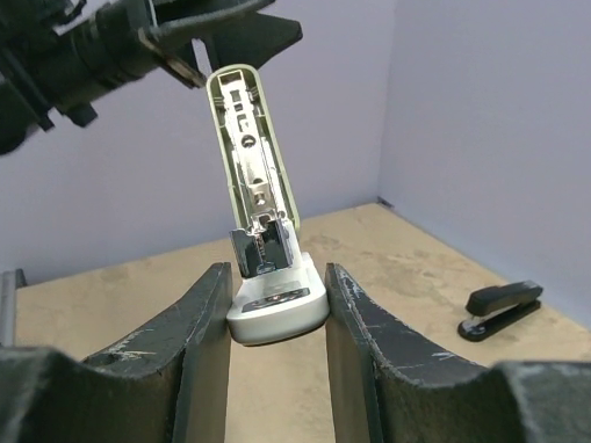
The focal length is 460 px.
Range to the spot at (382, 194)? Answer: 103.6 cm
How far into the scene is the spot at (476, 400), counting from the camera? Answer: 3.2 cm
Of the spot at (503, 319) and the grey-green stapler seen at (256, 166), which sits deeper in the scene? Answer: the spot at (503, 319)
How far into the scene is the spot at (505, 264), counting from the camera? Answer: 76.0 cm
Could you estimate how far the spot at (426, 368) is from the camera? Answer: 3.4 cm
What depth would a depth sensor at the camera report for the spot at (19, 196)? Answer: 70.0 cm
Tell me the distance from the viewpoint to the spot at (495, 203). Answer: 76.6 cm
